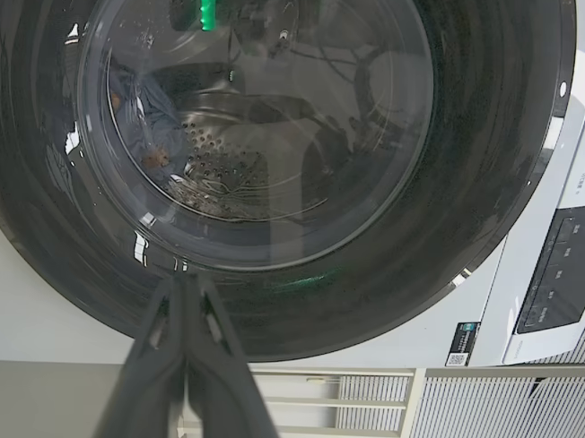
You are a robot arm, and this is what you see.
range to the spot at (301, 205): 41.5 cm.
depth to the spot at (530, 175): 35.7 cm.
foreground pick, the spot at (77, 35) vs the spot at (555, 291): The spot at (77, 35).
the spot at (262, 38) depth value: 35.6 cm.
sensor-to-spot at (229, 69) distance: 36.6 cm.
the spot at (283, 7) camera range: 34.6 cm.
